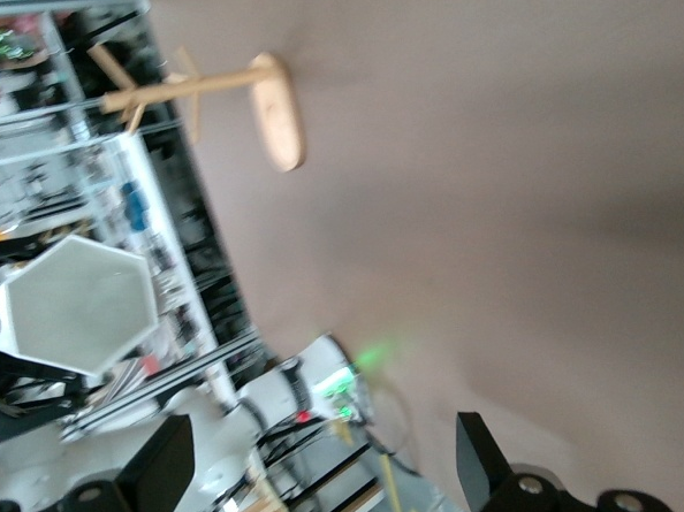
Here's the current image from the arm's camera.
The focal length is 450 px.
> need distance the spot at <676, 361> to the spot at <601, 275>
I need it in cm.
10.0 centimetres
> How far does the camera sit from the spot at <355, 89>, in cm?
65.1 centimetres
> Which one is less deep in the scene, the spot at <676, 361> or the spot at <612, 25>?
the spot at <612, 25>
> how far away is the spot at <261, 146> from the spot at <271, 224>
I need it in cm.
21.6 centimetres
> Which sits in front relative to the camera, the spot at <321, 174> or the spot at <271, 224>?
the spot at <321, 174>
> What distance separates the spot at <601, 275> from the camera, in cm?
43.2 centimetres
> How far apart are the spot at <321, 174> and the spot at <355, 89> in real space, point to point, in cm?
21.0 centimetres
